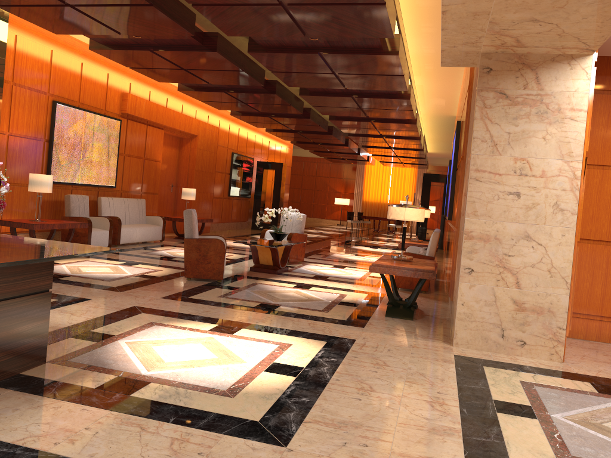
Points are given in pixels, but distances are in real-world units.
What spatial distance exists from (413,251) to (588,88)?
527 centimetres

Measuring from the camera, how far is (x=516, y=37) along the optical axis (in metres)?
4.37

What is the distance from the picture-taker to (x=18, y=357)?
3276mm

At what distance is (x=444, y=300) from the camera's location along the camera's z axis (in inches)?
292

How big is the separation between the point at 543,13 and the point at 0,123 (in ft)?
25.7

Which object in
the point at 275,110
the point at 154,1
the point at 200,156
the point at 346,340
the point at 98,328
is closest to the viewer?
the point at 98,328

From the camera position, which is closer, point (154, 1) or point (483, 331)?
point (483, 331)

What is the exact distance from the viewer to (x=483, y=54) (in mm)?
4870

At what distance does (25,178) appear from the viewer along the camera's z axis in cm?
883

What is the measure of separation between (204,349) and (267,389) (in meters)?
0.93

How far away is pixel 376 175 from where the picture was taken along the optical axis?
97.0 feet

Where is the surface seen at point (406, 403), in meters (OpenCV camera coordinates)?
(0.65, 1.25, 3.37)

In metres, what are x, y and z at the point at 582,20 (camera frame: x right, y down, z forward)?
(2.04, -1.38, 3.89)

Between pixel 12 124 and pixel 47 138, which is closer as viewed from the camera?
pixel 12 124

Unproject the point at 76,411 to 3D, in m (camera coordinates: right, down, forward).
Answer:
(-1.22, 1.09, 2.83)

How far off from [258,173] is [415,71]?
9011 mm

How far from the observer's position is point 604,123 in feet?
18.5

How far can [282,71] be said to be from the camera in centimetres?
855

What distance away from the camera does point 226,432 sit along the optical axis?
2.74 meters

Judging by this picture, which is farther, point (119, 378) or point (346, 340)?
point (346, 340)

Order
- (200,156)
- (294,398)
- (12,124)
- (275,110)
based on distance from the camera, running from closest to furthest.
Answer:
(294,398), (12,124), (275,110), (200,156)

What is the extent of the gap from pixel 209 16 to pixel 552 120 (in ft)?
12.9

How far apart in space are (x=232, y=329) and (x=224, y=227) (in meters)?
12.7
